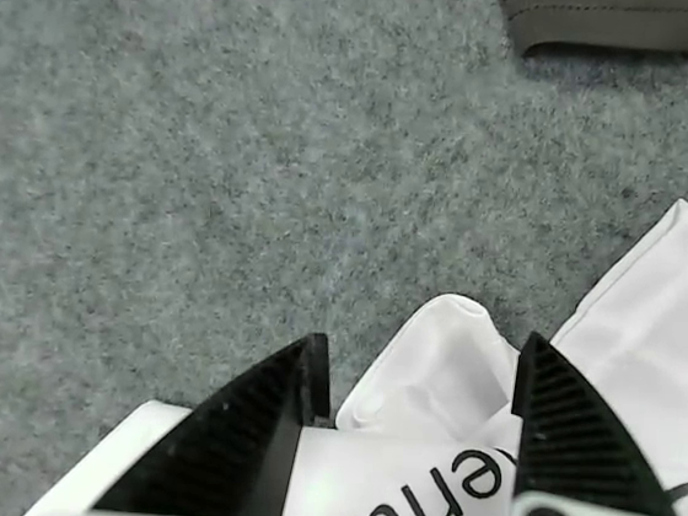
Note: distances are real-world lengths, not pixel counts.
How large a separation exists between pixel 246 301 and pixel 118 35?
0.295 ft

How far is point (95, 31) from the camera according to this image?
171 mm

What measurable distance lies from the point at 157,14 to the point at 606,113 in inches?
5.72

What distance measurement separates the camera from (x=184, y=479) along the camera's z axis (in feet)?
0.280

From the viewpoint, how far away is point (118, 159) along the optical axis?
171 mm

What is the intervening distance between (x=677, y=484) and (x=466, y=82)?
13.8 centimetres

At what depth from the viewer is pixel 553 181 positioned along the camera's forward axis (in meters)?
0.179

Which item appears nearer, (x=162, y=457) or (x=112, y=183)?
(x=162, y=457)

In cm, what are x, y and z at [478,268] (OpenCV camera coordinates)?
(4.3, 0.3, 17.7)

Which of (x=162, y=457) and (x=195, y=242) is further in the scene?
(x=195, y=242)

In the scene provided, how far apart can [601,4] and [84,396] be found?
196 mm

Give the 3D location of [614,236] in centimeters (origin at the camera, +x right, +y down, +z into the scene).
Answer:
(8.7, -0.7, 18.0)

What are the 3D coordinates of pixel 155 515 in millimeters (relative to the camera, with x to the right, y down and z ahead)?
(-26, 36, 78)

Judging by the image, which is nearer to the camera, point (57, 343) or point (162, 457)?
point (162, 457)

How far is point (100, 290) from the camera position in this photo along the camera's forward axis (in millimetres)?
171

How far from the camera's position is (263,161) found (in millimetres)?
174

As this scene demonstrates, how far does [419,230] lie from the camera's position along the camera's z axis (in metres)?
0.176

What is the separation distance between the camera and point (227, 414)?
10.1cm

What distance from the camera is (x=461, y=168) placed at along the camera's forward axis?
177mm

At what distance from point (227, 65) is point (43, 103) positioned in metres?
0.057
